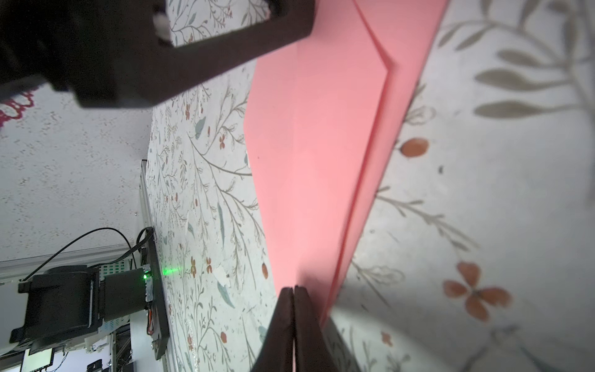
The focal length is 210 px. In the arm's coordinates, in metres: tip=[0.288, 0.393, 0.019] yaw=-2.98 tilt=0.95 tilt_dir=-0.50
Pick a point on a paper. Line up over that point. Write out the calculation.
Paper: pixel (333, 87)
Going straight down, the gripper lands at: (303, 295)
Offset right in the image: about 0.022 m
Offset up in the image: about 0.085 m
Image right, in the arm's axes = (cos(yaw), sin(yaw)) = (cos(-2.98), sin(-2.98)) = (-0.987, -0.161)
Image up, in the arm's axes = (-sin(yaw), cos(yaw)) = (0.161, -0.987)
Move = offset right * image right + offset up * image up = 0.022 * (-0.987, -0.161) + 0.085 * (0.161, -0.987) = (-0.008, -0.087) m
Target = tip + move = (0.288, 0.393) + (-0.008, -0.087) = (0.280, 0.306) m
Distance to move = sqrt((-0.008)^2 + (-0.087)^2) = 0.087 m
Already lined up (within 0.02 m)? 0.087 >= 0.02, so no
